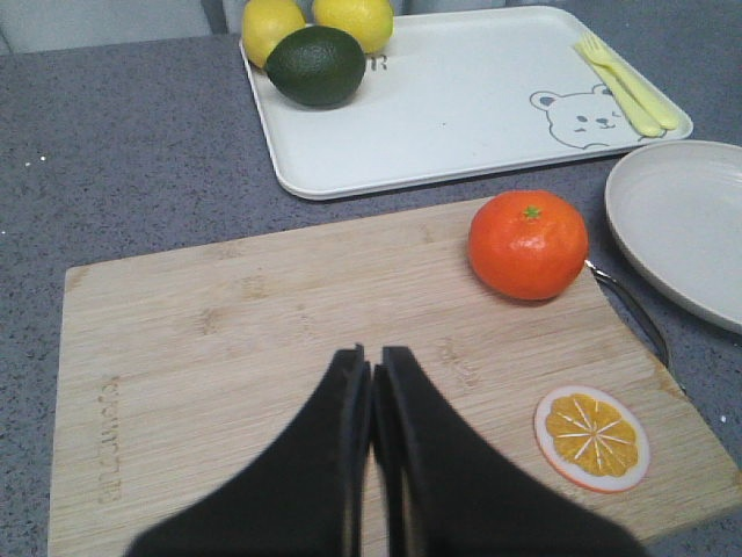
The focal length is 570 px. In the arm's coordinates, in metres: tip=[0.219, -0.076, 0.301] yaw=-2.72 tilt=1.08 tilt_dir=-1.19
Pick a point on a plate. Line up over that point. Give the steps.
Plate: pixel (674, 194)
Where the gripper would land: below the image
Gap right in the image ≈ 0.257 m
Gap up in the image ≈ 0.282 m
Image right, in the arm's axes = (cos(yaw), sin(yaw)) = (cos(-2.72), sin(-2.72)) = (-0.912, -0.409)
Image up, in the arm's axes = (-sin(yaw), cos(yaw)) = (0.409, -0.912)
Move = gap right · image right + gap up · image up = 0.257 · (-0.912, -0.409) + 0.282 · (0.409, -0.912) = (-0.119, -0.362) m
New position = tip + move = (0.219, -0.076) + (-0.119, -0.362) = (0.100, -0.438) m
Distance to move = √((-0.119)² + (-0.362)²) = 0.381 m
Lined up already (within 0.02 m)? 0.381 ≥ 0.02, so no
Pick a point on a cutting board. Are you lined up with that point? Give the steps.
Cutting board: pixel (197, 348)
Where the gripper would land: below the image
Gap right in the image ≈ -0.076 m
Gap up in the image ≈ 0.117 m
Image right, in the arm's axes = (cos(yaw), sin(yaw)) = (cos(-2.72), sin(-2.72)) = (-0.912, -0.409)
Image up, in the arm's axes = (-sin(yaw), cos(yaw)) = (0.409, -0.912)
Move = gap right · image right + gap up · image up = -0.076 · (-0.912, -0.409) + 0.117 · (0.409, -0.912) = (0.117, -0.076) m
New position = tip + move = (0.219, -0.076) + (0.117, -0.076) = (0.336, -0.152) m
Distance to move = √(0.117² + (-0.076)²) = 0.140 m
Lined up (within 0.02 m)? 0.140 ≥ 0.02, so no
